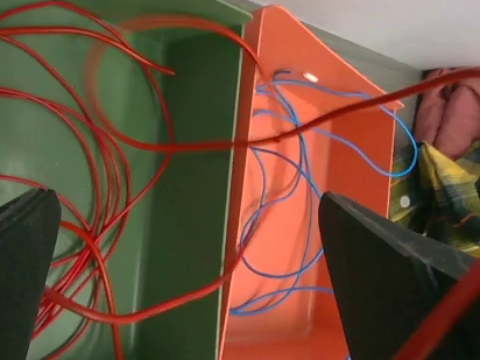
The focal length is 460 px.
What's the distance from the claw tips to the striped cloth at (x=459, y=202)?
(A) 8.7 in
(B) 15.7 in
B
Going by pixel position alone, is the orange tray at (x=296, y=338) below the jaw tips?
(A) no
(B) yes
B
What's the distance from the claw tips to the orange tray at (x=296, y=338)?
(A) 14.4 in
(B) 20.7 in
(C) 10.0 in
C
